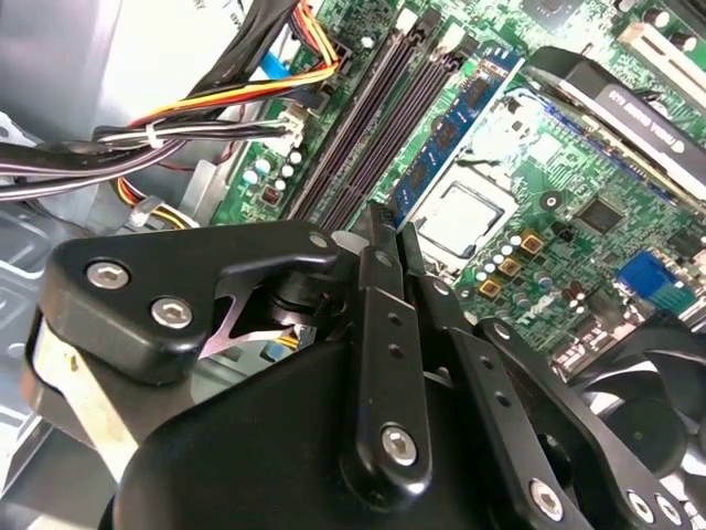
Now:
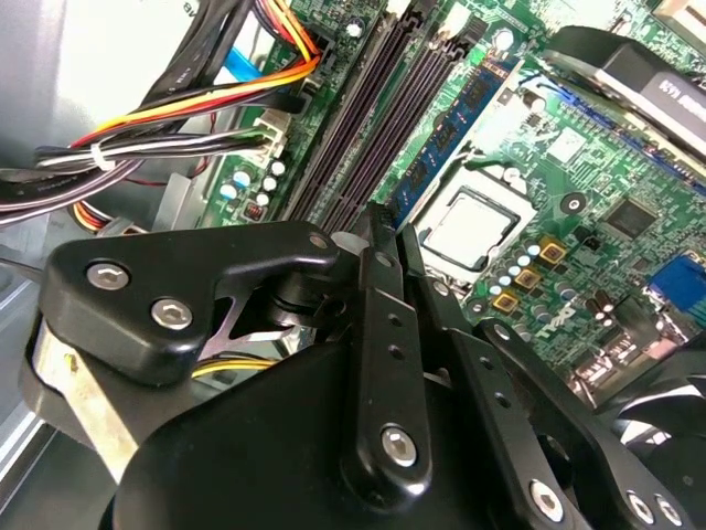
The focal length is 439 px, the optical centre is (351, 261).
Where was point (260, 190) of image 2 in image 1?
[278, 177]
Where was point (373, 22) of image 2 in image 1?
[383, 36]
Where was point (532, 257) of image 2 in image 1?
[514, 247]
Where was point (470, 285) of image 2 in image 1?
[459, 271]
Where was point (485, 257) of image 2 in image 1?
[473, 246]
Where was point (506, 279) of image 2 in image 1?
[491, 267]
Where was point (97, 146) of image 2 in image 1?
[151, 126]
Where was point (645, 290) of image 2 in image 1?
[614, 283]
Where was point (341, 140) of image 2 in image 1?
[351, 136]
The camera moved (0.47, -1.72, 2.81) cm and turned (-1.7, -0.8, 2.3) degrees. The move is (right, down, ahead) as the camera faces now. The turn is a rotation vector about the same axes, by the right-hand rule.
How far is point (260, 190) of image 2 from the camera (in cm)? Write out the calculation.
In image 1: (278, 177)
Lens distortion: small
With the camera's turn undone = (278, 177) rotated by (1.7, 0.8, -2.3) degrees = (280, 167)
Shift in y = 167 - 190 = -23 px
Pixels from centre = 167 - 261 = -94 px
Depth = (focal length * move down - pixels from centre * move ahead) / shift = (439 * (-1.72) - (-94) * 2.81) / (-23) = (-755.08 - (-264.14)) / (-23) = -490.94 / (-23) = 21.3 cm
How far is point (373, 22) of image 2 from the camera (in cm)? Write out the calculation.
In image 1: (383, 36)
Lens distortion: small
With the camera's turn undone = (383, 36) rotated by (1.7, 0.8, -2.3) degrees = (380, 18)
Shift in x = 380 - 373 = 7 px, too small to triangulate
Depth by eye ~ 16.5 cm
